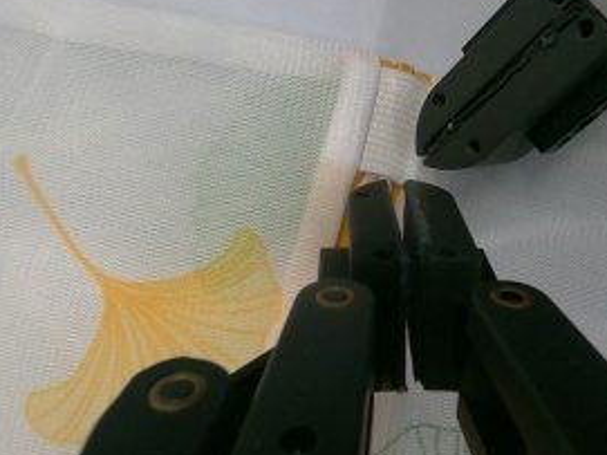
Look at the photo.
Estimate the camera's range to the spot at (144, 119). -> 4.5 in
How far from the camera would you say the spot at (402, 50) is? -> 4.6 in
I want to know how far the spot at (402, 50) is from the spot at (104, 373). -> 3.9 in
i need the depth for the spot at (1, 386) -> 4.1 in
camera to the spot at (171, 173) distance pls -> 4.4 in
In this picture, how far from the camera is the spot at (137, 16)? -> 4.7 in
